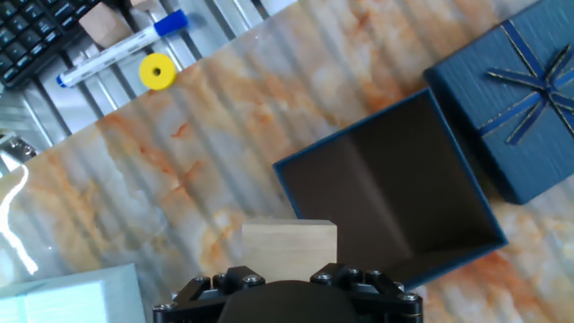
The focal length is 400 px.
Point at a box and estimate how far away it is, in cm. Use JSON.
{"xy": [381, 179], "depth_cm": 40.5}
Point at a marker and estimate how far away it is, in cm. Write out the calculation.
Location: (176, 21)
Edge pixels: (59, 83), (185, 16)
Apparent size = √((185 − 59)² + (83 − 16)²) = 143 px
Physical size ≈ 14.5 cm
Depth = focal length × physical size / apparent size = 400 × 14.5 / 143 = 40.6 cm
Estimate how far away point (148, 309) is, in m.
0.424
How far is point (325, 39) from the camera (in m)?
0.406
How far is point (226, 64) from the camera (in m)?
0.413
